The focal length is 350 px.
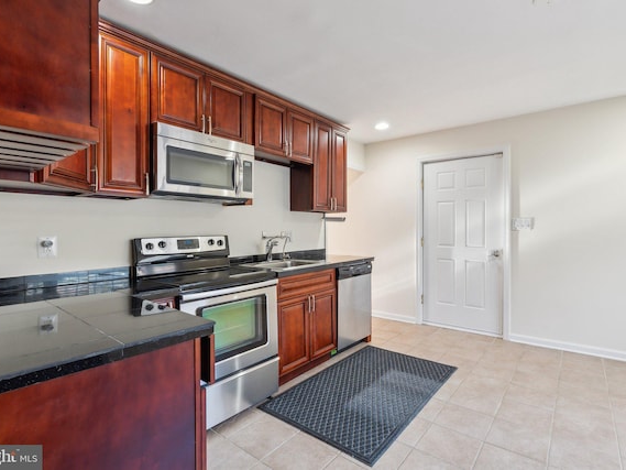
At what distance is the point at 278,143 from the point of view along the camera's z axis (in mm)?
2991

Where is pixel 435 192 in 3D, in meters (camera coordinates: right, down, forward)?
(1.49, -0.52, 4.22)

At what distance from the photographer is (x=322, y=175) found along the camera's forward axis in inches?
139

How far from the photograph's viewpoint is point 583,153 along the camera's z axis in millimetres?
3268

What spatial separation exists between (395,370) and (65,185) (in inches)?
105

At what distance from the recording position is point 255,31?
82.3 inches

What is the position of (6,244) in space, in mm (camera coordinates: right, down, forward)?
(-1607, 52, 1849)

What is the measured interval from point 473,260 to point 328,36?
293 cm

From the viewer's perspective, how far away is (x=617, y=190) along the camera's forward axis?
123 inches

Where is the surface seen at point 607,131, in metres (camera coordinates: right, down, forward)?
(2.71, -0.95, 3.16)

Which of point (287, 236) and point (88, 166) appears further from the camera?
point (287, 236)

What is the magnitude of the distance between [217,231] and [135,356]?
194 cm

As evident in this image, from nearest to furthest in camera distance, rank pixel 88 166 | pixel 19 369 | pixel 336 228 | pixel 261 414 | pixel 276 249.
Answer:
pixel 19 369, pixel 88 166, pixel 261 414, pixel 276 249, pixel 336 228

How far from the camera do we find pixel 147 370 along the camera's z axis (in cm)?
103

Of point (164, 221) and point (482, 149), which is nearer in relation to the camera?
point (164, 221)

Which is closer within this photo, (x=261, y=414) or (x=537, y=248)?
(x=261, y=414)

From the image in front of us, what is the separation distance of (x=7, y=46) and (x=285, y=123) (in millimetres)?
2250

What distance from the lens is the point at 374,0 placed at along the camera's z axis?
5.91ft

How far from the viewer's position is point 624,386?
8.57 ft

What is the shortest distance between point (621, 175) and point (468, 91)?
5.27 ft

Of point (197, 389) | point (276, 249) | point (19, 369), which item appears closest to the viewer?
point (19, 369)

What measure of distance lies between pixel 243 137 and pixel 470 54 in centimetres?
170

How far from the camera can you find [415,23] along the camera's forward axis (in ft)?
6.55
